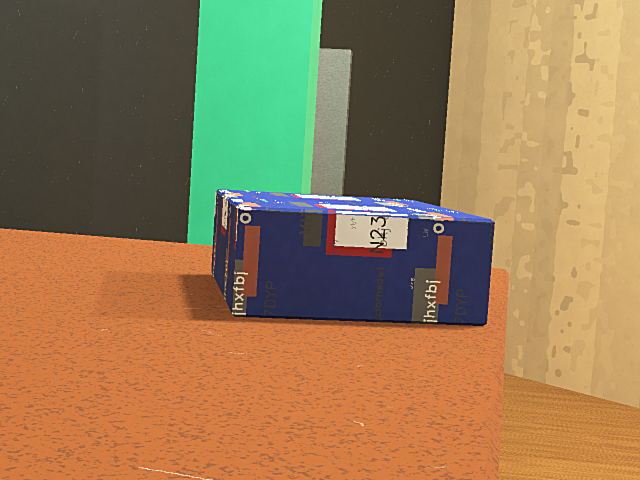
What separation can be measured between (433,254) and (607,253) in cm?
343.9

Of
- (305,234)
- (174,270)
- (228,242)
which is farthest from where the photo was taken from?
(174,270)

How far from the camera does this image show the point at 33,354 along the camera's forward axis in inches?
8.61

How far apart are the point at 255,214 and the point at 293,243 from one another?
12 mm

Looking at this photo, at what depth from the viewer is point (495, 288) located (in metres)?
0.38

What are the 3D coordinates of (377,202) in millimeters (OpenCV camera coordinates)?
(18, -12, 341)

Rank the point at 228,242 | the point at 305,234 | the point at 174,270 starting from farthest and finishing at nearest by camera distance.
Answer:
the point at 174,270 → the point at 228,242 → the point at 305,234

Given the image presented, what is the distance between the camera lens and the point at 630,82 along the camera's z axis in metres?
3.53

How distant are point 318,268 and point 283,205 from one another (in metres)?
0.02

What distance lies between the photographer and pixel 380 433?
175mm

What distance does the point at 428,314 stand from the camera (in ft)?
0.94

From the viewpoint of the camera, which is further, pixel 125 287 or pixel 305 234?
pixel 125 287

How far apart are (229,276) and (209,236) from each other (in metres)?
1.82

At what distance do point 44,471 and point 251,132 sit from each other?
194.7 centimetres

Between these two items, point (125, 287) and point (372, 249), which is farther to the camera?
point (125, 287)

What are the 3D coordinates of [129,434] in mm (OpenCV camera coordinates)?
(-29, 29, 165)

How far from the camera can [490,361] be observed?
24.2 cm

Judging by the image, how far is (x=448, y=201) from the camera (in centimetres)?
415.4

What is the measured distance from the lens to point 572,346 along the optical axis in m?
3.71

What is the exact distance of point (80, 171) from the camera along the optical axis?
3.22 m

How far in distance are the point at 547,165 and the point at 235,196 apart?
357.0 cm

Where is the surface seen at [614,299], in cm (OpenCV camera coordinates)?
(95.8, 19.4, 358.3)

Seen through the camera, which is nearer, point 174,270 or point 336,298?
point 336,298
